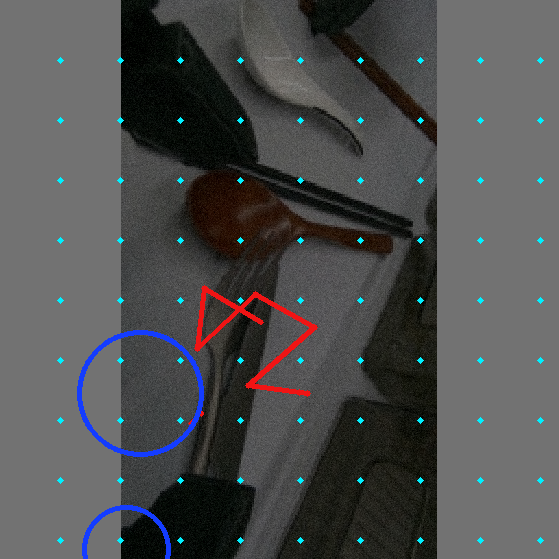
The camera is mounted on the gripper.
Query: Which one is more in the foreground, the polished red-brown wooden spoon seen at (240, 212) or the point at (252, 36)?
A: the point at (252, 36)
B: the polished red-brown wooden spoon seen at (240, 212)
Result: B: the polished red-brown wooden spoon seen at (240, 212)
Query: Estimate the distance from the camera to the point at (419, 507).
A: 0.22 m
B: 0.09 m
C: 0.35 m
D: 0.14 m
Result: D: 0.14 m
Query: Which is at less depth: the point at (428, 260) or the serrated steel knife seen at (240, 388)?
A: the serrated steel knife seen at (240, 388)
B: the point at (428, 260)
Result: A: the serrated steel knife seen at (240, 388)
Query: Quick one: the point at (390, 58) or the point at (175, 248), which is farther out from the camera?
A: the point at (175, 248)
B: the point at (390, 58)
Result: B: the point at (390, 58)
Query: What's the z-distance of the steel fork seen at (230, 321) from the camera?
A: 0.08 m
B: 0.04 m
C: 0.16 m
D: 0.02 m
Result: C: 0.16 m
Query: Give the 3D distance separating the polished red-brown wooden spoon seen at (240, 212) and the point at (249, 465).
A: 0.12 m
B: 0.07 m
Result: A: 0.12 m
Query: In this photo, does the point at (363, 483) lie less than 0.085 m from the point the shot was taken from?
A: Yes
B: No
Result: B: No
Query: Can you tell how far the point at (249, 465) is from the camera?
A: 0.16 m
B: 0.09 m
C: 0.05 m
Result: A: 0.16 m
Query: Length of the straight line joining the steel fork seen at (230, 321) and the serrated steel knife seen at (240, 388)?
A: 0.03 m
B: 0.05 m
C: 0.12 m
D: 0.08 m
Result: A: 0.03 m
